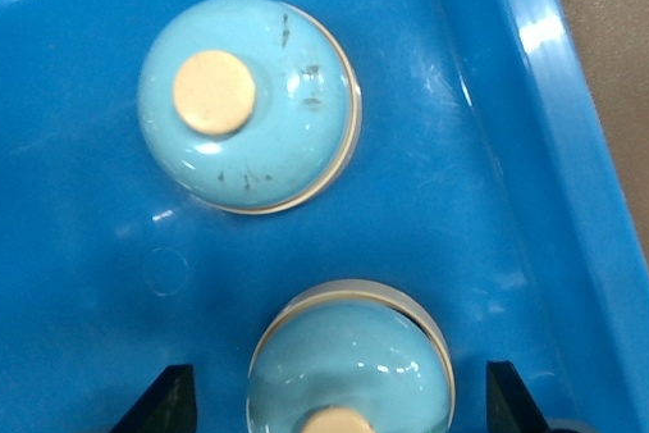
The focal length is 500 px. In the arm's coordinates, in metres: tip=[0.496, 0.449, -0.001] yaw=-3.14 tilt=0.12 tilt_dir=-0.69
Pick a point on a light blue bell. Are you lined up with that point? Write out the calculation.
Light blue bell: at (347, 396)
Spot straight below the gripper: (340, 372)
Offset right in the image ≈ 0.007 m
Offset up in the image ≈ 0.009 m (measured in the arm's xy plane; from this camera angle, the point appears below the landing spot)
Image right, in the arm's axes = (cos(yaw), sin(yaw)) = (cos(-3.14), sin(-3.14)) = (-1.000, -0.002)
Image up, in the arm's axes = (-sin(yaw), cos(yaw)) = (0.002, -1.000)
Move = offset right * image right + offset up * image up = 0.007 * (-1.000, -0.002) + 0.009 * (0.002, -1.000) = (-0.007, -0.009) m
Target = tip + move = (0.496, 0.449) + (-0.007, -0.009) = (0.489, 0.440) m
Length of the move = sqrt((-0.007)^2 + (-0.009)^2) = 0.011 m
Lined up (within 0.02 m)? 0.011 < 0.02, so yes
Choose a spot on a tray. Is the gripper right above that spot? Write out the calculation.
Tray: at (575, 138)
Spot straight below the gripper: (340, 372)
Offset right in the image ≈ 0.066 m
Offset up in the image ≈ 0.074 m
Image right, in the arm's axes = (cos(yaw), sin(yaw)) = (cos(-3.14), sin(-3.14)) = (-1.000, -0.002)
Image up, in the arm's axes = (-sin(yaw), cos(yaw)) = (0.002, -1.000)
Move = offset right * image right + offset up * image up = 0.066 * (-1.000, -0.002) + 0.074 * (0.002, -1.000) = (-0.066, -0.074) m
Target = tip + move = (0.496, 0.449) + (-0.066, -0.074) = (0.430, 0.375) m
Length of the move = sqrt((-0.066)^2 + (-0.074)^2) = 0.099 m
Lined up (within 0.02 m)? 0.099 >= 0.02, so no
